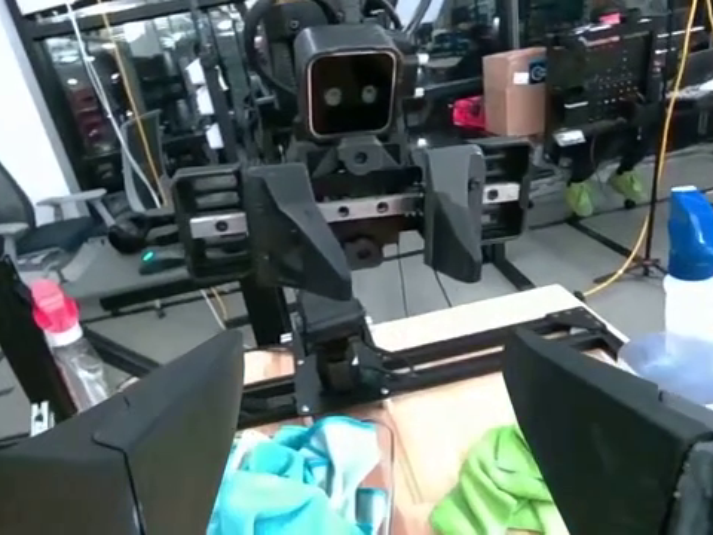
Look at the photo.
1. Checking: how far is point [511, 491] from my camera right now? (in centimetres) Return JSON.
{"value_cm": 47.3}
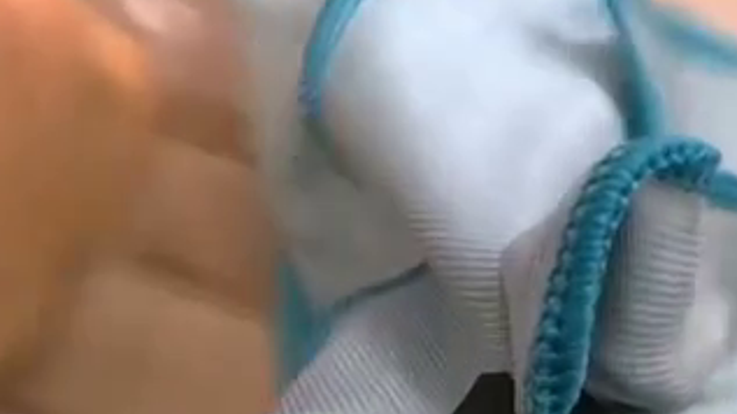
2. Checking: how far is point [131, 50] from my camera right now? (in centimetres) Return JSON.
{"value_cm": 22.4}
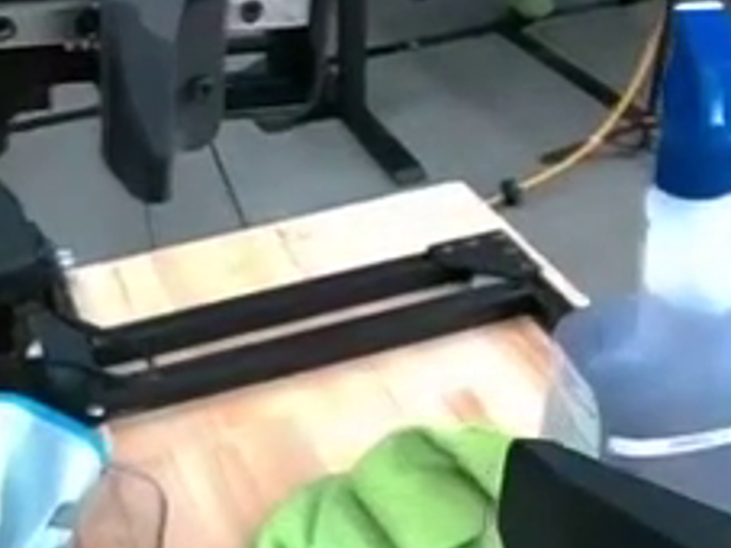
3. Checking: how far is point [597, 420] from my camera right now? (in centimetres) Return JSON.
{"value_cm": 52.6}
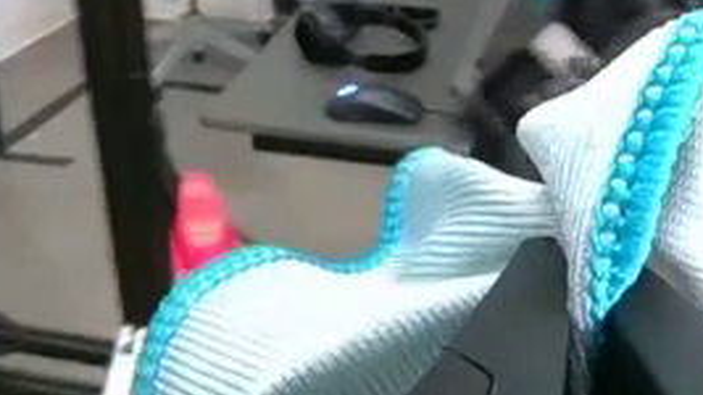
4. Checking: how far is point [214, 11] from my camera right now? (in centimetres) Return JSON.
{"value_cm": 340.7}
